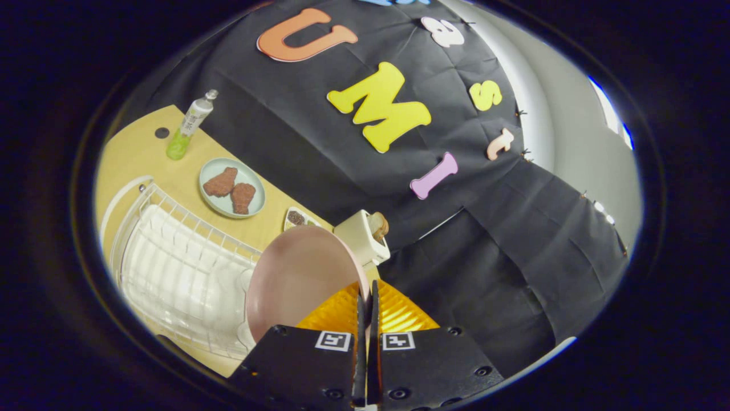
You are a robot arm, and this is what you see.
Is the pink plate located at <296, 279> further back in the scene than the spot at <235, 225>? nope
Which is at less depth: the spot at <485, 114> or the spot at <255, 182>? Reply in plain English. Looking at the spot at <485, 114> and the spot at <255, 182>, the camera sits closer to the spot at <255, 182>.
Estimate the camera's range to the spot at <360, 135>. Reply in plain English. Seen from the camera, the spot at <360, 135> lies at a depth of 62.8 centimetres.
